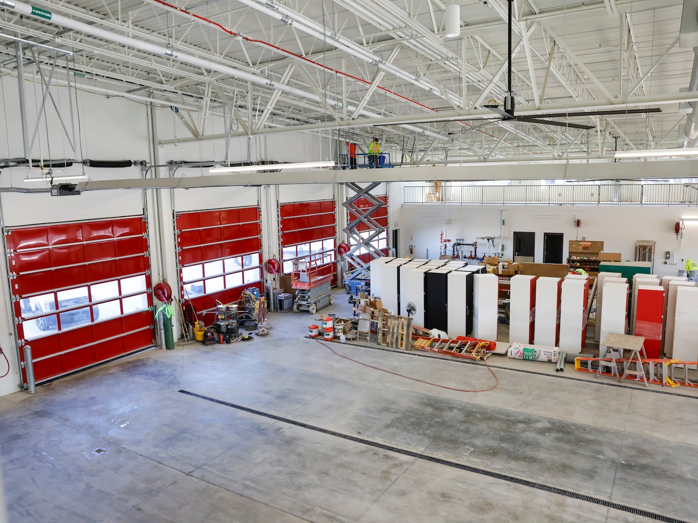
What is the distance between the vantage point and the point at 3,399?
36.0 ft

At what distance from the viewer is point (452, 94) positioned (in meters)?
11.5

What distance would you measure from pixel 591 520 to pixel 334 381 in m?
6.13

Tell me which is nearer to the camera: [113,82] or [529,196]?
[113,82]

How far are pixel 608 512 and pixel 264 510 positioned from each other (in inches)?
187

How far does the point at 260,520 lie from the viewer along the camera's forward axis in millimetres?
6783

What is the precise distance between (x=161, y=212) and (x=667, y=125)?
2137 cm

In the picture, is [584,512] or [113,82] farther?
[113,82]

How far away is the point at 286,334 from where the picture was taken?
1546 centimetres

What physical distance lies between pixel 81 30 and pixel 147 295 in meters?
8.91

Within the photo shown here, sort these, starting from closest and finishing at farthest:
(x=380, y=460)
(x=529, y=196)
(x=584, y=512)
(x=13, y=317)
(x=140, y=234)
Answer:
1. (x=584, y=512)
2. (x=380, y=460)
3. (x=13, y=317)
4. (x=140, y=234)
5. (x=529, y=196)

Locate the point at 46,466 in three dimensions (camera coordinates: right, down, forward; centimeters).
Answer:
(-504, 341, 825)

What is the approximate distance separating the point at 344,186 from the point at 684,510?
727 inches

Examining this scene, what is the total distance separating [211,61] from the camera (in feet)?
30.4

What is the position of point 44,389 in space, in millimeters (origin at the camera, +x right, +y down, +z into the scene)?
(-7102, 2996, 11546)

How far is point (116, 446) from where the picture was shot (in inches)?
348

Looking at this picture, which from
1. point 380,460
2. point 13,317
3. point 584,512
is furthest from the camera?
point 13,317

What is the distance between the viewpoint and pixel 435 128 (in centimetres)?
2129

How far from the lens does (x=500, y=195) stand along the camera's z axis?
28411 mm

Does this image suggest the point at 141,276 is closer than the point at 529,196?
Yes

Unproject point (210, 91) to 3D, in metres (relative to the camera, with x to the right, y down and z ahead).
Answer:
(-3.76, -4.63, 13.47)

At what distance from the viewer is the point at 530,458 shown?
321 inches

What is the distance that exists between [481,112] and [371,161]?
904 cm
